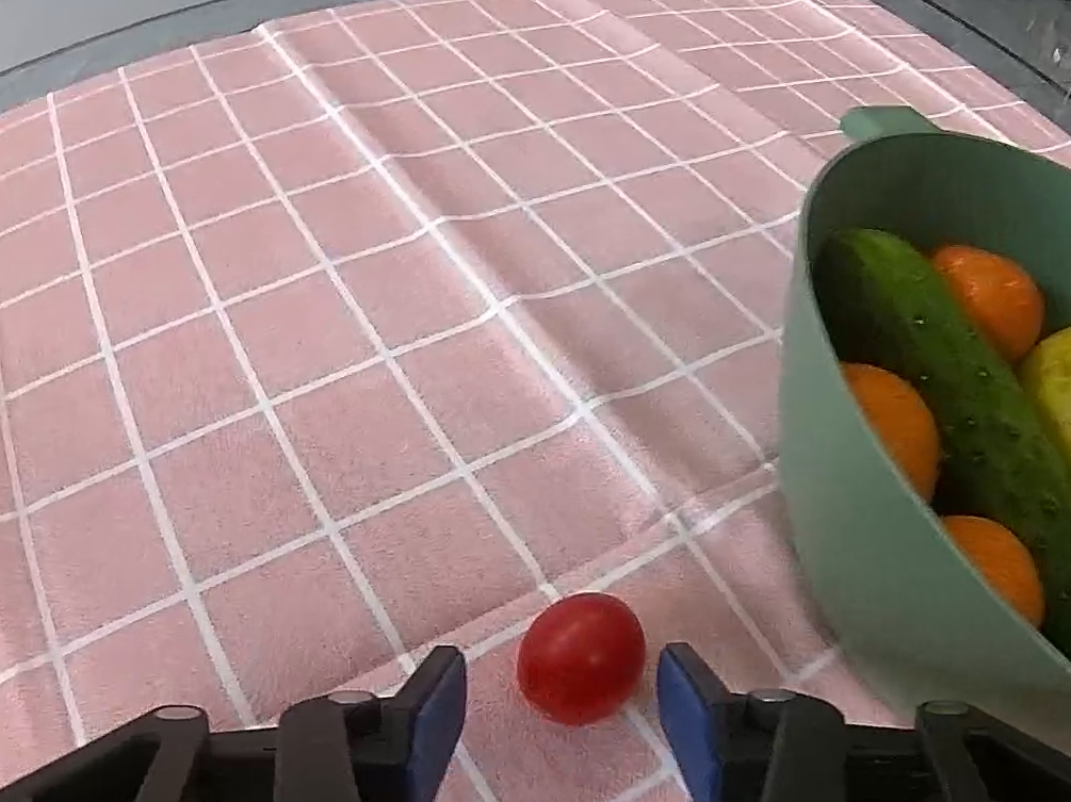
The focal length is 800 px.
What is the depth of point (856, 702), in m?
0.18
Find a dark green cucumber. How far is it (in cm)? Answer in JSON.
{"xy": [886, 303], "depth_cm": 18.1}
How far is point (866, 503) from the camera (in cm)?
13.3
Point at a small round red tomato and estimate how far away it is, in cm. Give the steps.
Position in the image: (584, 649)
Edge pixels: (534, 706), (630, 610)
Apparent size = √((630 − 534)² + (706 − 610)²) = 136 px
Real size ≈ 2.9 cm
Depth = focal length × real size ÷ apparent size = 800 × 2.9 ÷ 136 = 17.1 cm
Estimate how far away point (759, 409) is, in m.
0.23
